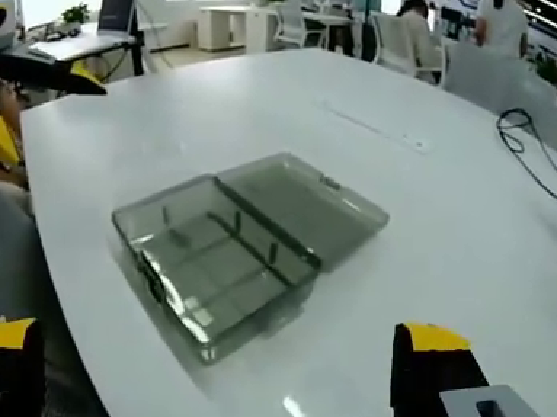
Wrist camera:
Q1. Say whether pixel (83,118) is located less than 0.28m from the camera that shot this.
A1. No

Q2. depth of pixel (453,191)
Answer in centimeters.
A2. 42.2cm

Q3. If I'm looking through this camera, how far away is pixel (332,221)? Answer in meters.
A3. 0.309m

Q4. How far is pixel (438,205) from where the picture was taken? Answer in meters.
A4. 0.389m

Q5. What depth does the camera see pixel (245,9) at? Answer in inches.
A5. 144.1in

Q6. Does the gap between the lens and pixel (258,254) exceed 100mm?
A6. Yes

